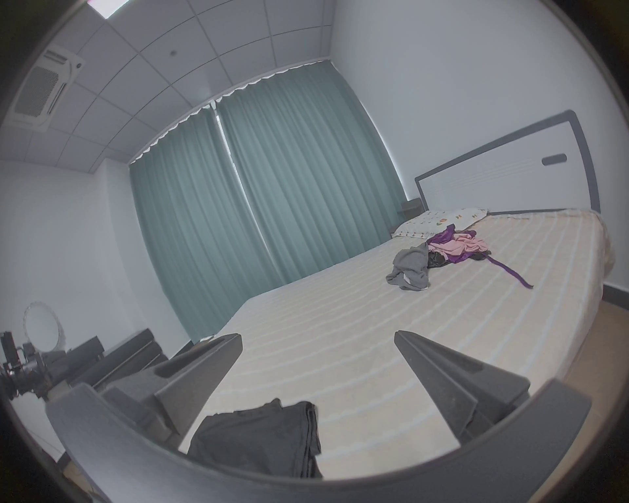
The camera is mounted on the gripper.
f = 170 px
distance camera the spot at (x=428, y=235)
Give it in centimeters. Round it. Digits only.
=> 101
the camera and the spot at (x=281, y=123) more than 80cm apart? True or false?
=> true
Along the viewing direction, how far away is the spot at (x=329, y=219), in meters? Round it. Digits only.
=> 1.80
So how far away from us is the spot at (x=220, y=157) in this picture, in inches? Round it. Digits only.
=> 65
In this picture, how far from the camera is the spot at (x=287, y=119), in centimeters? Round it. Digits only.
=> 163
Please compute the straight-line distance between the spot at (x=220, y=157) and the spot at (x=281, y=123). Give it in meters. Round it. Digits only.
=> 0.79
